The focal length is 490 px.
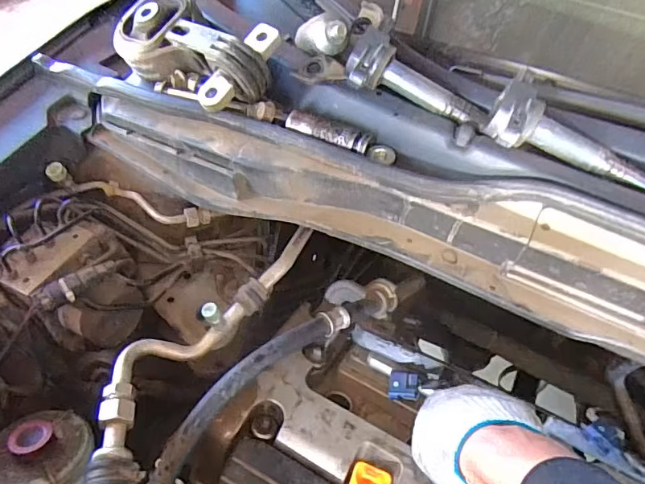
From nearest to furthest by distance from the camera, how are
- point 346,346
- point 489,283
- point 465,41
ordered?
point 489,283
point 465,41
point 346,346

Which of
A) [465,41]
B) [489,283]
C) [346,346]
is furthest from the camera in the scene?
[346,346]

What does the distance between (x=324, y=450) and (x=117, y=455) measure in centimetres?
18.5

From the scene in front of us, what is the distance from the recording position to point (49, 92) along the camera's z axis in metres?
0.549

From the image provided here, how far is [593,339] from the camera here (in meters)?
0.405

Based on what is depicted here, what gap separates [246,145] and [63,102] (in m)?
0.244

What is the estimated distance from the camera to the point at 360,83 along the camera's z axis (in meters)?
0.411

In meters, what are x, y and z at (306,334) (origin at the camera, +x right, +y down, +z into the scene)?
(-0.017, 0.091, 0.480)

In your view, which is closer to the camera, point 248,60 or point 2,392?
point 248,60

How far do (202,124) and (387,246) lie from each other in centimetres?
21.7

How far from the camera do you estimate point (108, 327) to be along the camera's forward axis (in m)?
0.488

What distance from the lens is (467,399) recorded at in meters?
0.417

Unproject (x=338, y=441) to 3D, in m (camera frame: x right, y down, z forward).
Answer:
(0.014, 0.189, 0.465)

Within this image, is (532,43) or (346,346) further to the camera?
(346,346)

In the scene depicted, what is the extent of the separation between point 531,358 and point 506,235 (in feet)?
1.662

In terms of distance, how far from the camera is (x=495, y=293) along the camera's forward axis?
426mm

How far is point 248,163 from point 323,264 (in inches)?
20.13

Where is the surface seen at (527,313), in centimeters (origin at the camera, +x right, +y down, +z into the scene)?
(17.1, 5.9, 41.8)

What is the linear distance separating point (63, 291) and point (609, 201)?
0.467 meters

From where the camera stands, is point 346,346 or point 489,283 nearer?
point 489,283

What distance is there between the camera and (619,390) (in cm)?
55.3

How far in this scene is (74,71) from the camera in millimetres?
538

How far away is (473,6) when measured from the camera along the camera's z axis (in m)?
0.495
